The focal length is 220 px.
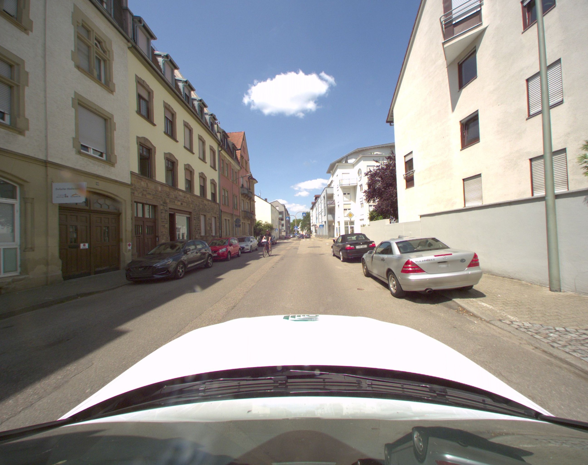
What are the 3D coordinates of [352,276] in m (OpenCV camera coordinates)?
(1.90, 1.53, 7.61)

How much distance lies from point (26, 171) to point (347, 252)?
11.9 metres

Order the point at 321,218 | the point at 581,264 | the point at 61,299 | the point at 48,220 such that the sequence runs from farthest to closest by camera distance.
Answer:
the point at 321,218, the point at 48,220, the point at 61,299, the point at 581,264

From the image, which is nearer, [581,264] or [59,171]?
[581,264]

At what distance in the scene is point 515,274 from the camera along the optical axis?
547cm

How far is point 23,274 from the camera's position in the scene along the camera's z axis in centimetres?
702

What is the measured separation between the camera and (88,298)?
6212 millimetres

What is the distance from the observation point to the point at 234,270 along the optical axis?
9.39 m

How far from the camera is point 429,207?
1254cm

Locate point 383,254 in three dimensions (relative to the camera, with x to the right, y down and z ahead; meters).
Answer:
(2.21, 0.59, 5.66)

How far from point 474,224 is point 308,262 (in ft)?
22.6

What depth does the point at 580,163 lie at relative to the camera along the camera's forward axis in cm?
414

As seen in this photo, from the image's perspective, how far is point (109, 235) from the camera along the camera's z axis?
10176 millimetres

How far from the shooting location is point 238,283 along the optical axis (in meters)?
6.73

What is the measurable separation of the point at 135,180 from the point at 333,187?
3818 cm

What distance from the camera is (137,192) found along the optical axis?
38.4 ft

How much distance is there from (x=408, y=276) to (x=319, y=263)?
21.6ft

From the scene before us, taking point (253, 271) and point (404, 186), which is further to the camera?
point (404, 186)

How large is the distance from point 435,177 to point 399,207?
3890 millimetres

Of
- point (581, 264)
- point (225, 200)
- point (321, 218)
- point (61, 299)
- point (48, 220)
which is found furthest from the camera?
point (321, 218)

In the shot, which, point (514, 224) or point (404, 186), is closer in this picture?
point (514, 224)

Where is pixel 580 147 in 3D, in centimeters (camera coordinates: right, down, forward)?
(524, -153, 408)

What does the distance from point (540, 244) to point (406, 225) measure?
20.1 ft
